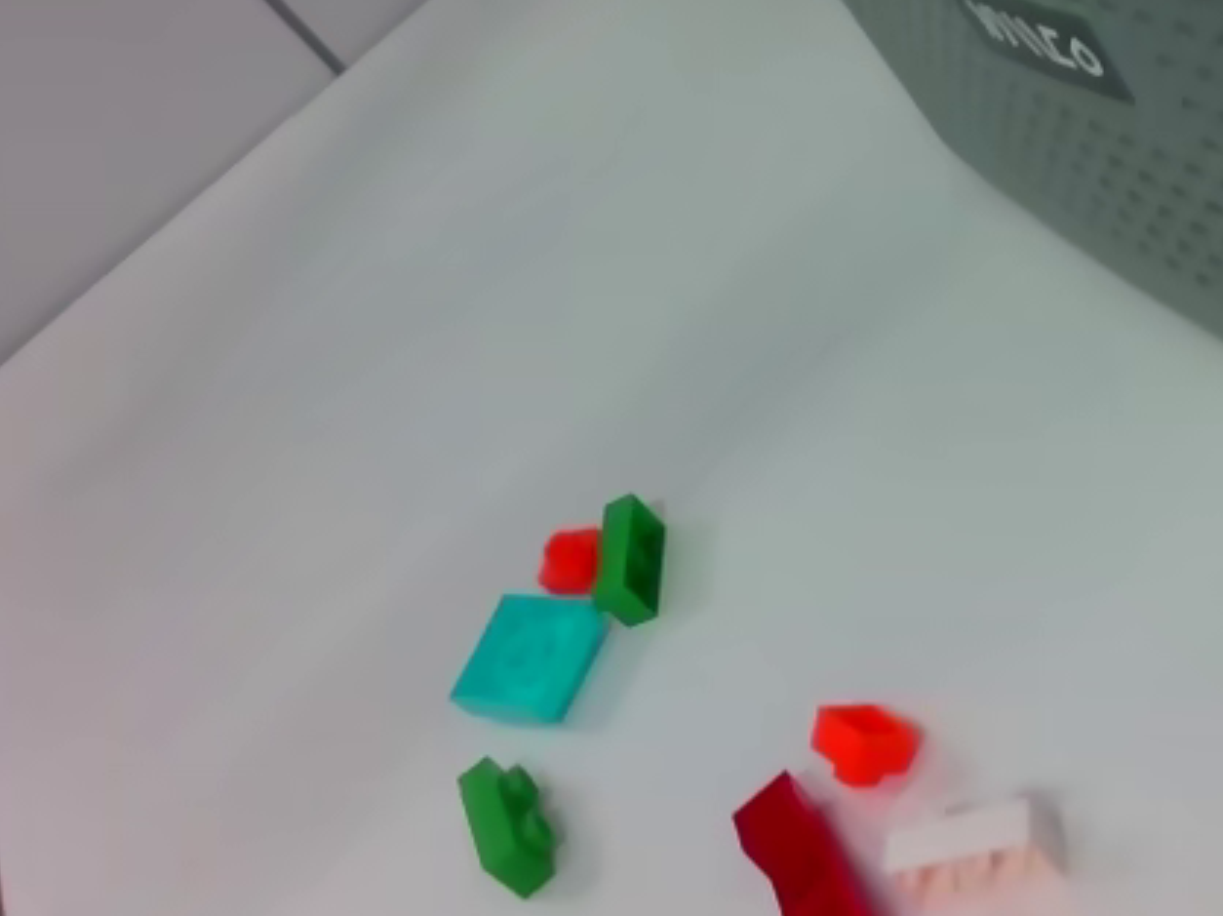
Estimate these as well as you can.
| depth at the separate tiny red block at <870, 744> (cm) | 36.4 |
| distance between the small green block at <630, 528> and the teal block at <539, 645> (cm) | 3.6 |
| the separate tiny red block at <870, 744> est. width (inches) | 0.8 |
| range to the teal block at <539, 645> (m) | 0.444 |
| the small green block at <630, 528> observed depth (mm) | 450 |
